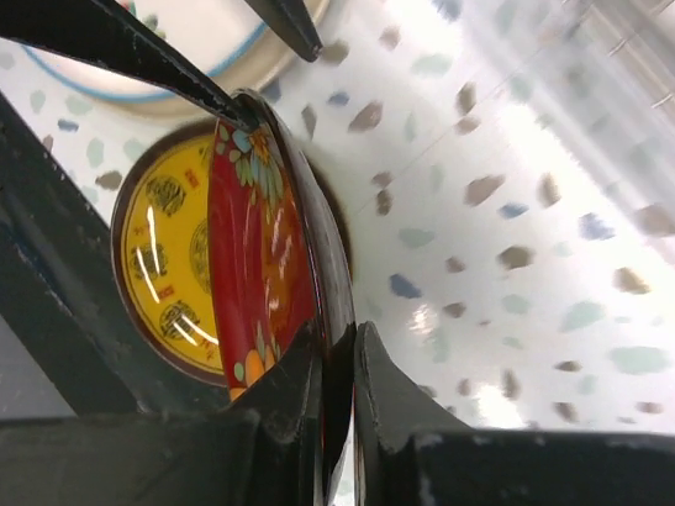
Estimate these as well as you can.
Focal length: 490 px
1. Give an estimate of the distance between the spot at pixel (406, 185) and the spot at pixel (116, 333). Measure in cm. Reply in plain English.
21.2cm or so.
2. Check if the spot at pixel (267, 174) is closer to camera than the spot at pixel (406, 185).
yes
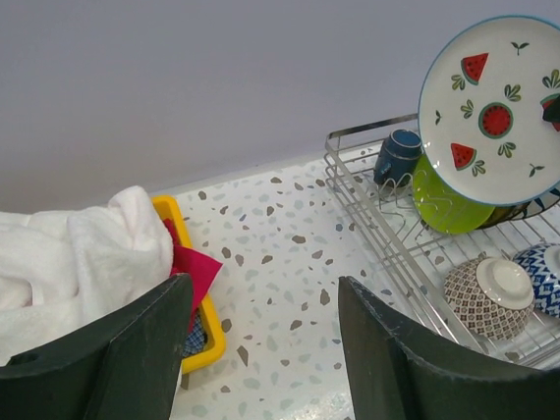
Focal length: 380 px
3. Give an estimate of the distance between the spot at pixel (80, 29) and the spot at pixel (79, 368). Measure in cm. Reply in plain English.
45.6cm or so.
4. Check if the spot at pixel (79, 368) is closer to camera than the spot at pixel (454, 249).
yes
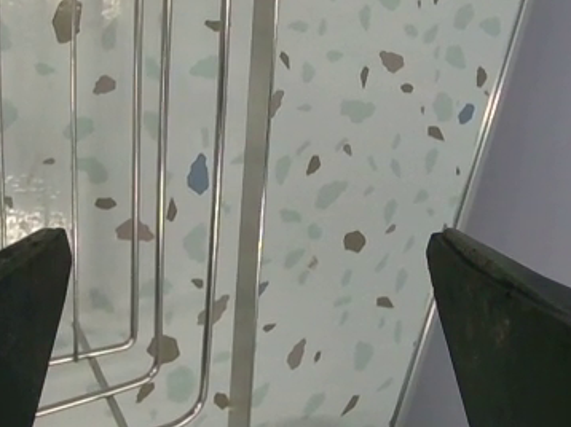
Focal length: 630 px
5. Give an estimate of the distance between the spot at pixel (161, 93) and the spot at pixel (340, 306). Measure in cm. Reply in plain English.
19.1cm or so.
6. Check if the spot at pixel (161, 93) is closer to camera than the spot at pixel (396, 88).
yes
